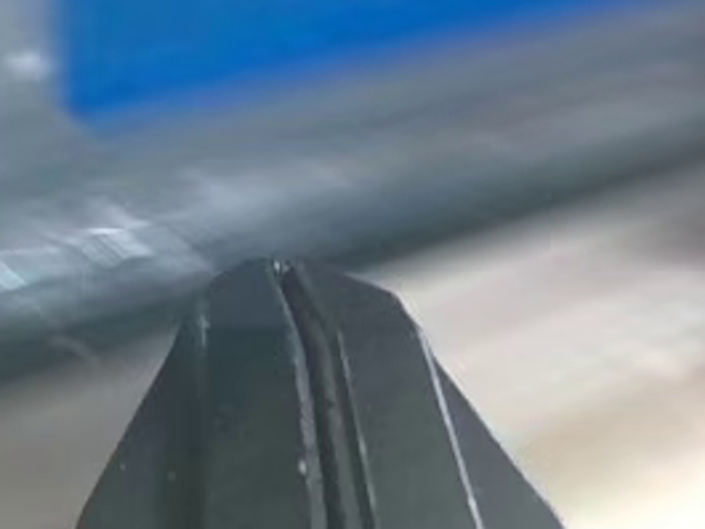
| pixel <392, 357> depth | 3.1 inches |
| pixel <344, 455> depth value | 2.8 inches |
| pixel <243, 285> distance to camera | 3.4 inches |
| pixel <299, 408> distance to camera | 2.8 inches |
| pixel <208, 330> camera range | 3.0 inches |
| pixel <349, 509> camera distance | 2.7 inches |
